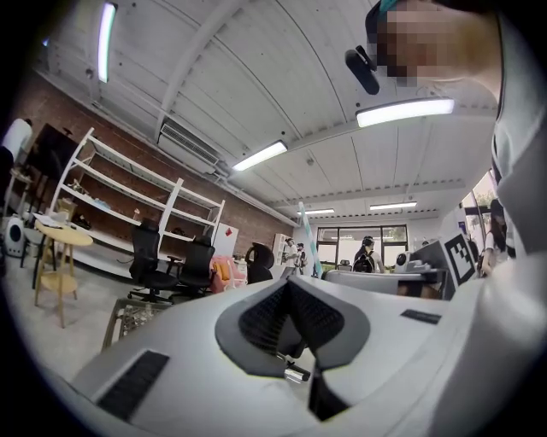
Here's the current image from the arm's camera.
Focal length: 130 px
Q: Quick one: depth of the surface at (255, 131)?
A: 1765 mm
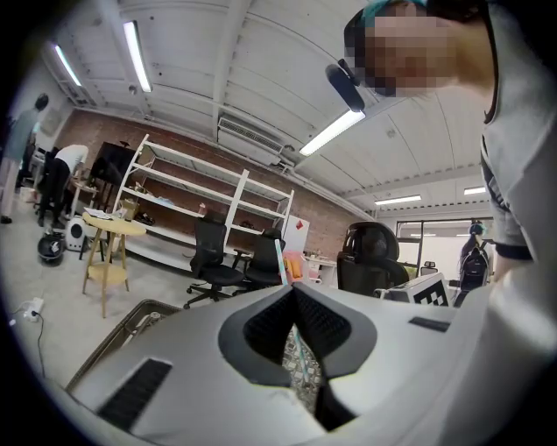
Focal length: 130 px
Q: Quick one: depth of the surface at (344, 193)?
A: 3461 mm
